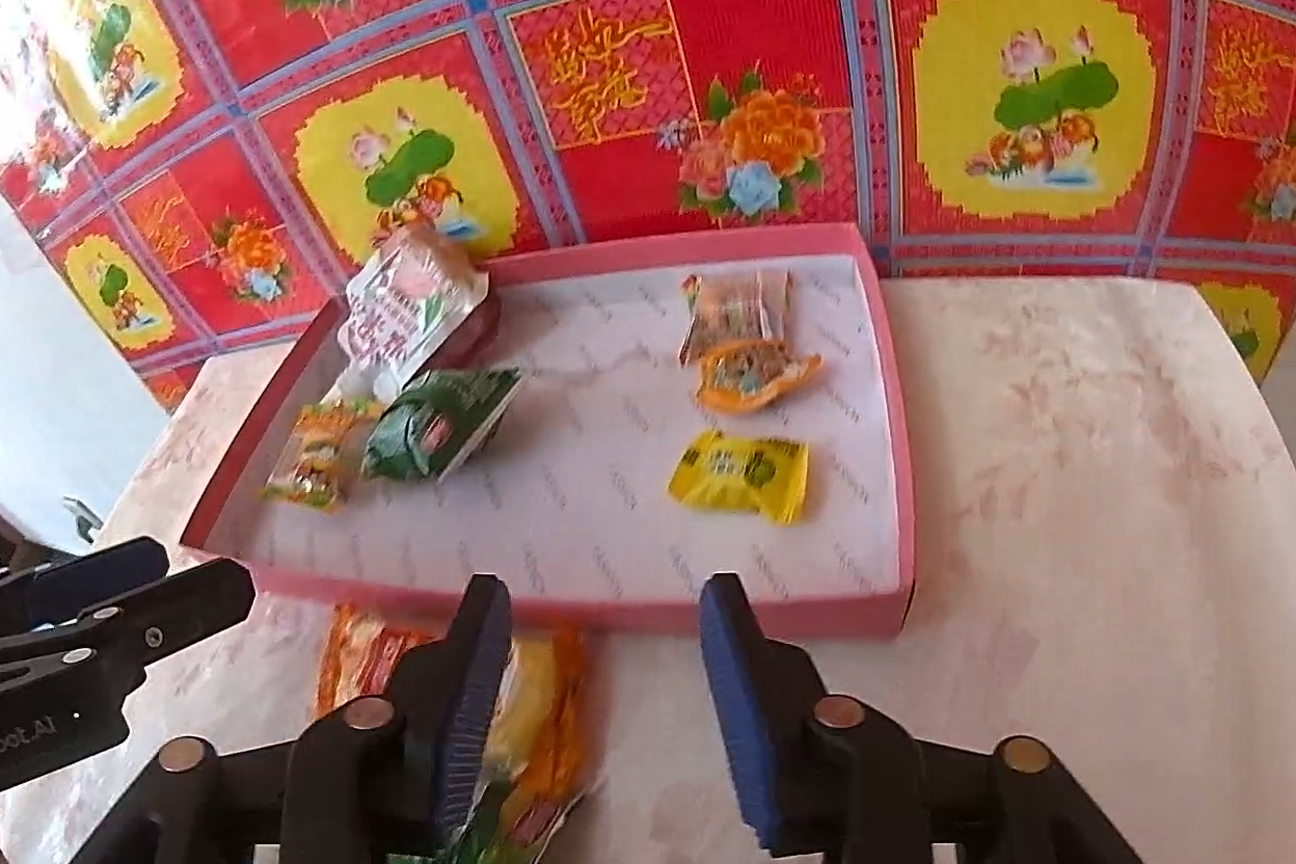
> What 3D move in camera directions (left/right, up/down, forward/back) takes the pink box at pixel x=564, y=506 to the position of the yellow packet at pixel x=725, y=473? [centimeters] Use signs: + is right and down and forward. Answer in JSON.
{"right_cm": 5.3, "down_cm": -1.4, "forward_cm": -2.9}
> is the yellow packet too wide for a gripper opening of 1 centimetre? Answer in JSON.
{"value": true}
